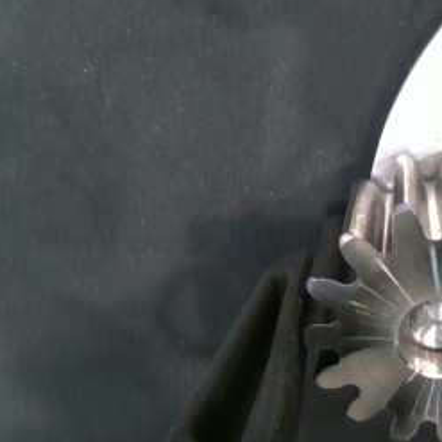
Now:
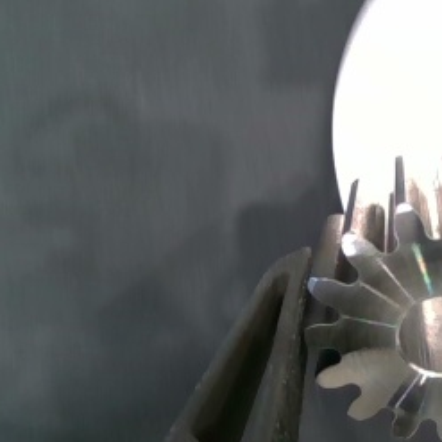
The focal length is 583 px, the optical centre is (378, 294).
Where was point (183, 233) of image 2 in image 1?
[160, 284]
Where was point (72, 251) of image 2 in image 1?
[13, 297]
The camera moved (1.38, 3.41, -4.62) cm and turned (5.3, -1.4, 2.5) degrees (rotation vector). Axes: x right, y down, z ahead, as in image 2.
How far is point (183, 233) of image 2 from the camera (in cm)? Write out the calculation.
Same point in image 1: (160, 284)
Lens distortion: small
With the camera's turn undone = (160, 284) rotated by (-5.3, 1.4, -2.5) degrees = (176, 347)
Parallax in y = 347 − 233 = 114 px
Pixels from centre = 347 − 294 = 53 px
Depth = (focal length × move down − pixels from centre × move ahead) ÷ parallax = (583 × 3.41 − 53 × (-4.62)) ÷ 114 = (1988.03 − (-244.86)) ÷ 114 = 2232.89 ÷ 114 = 19.6 cm
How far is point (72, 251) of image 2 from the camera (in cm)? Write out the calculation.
Same point in image 1: (13, 297)
Lens distortion: small
With the camera's turn undone = (13, 297) rotated by (-5.3, 1.4, -2.5) degrees = (32, 366)
Parallax in y = 366 − 251 = 115 px
Pixels from centre = 366 − 294 = 72 px
Depth = (focal length × move down − pixels from centre × move ahead) ÷ parallax = (583 × 3.41 − 72 × (-4.62)) ÷ 115 = (1988.03 − (-332.64)) ÷ 115 = 2320.67 ÷ 115 = 20.2 cm
